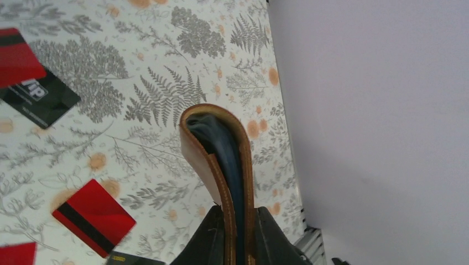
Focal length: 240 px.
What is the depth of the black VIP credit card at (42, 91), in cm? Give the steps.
Physical size ≈ 5.3 cm
Edge pixels: (23, 114), (56, 76)
Apparent size = sqrt((56 - 23)^2 + (114 - 76)^2) = 50 px
Distance from the camera = focal length * physical size / apparent size = 240 * 5.3 / 50 = 25.4 cm
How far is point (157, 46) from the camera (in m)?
0.374
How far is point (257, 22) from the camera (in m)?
0.589
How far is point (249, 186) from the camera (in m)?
0.089
